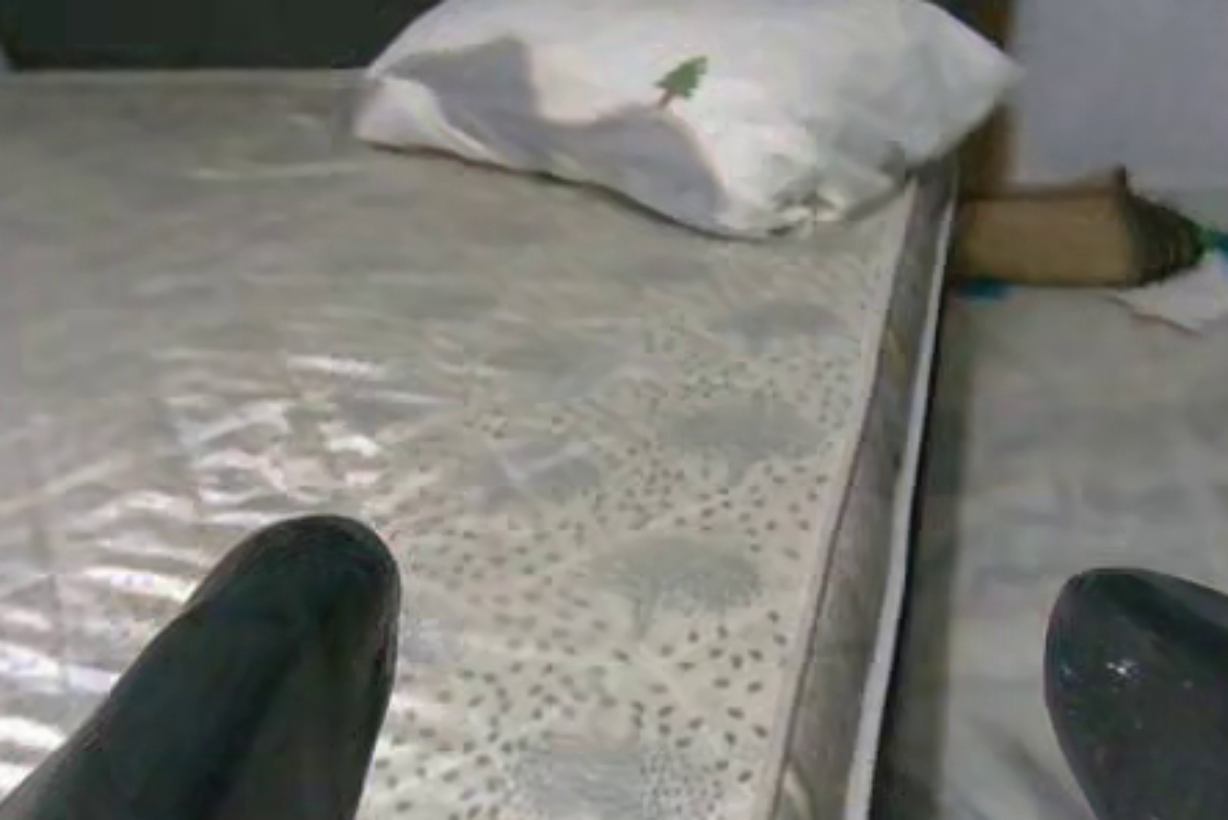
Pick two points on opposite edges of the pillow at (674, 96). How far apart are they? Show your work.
True size ≈ 66.2 cm
Edges: (369, 70), (977, 123)
Size in pixels = √((977 - 369)² + (123 - 70)²) = 610 px
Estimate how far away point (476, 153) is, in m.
1.220
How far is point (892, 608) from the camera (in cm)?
71.6
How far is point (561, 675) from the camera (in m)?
0.614
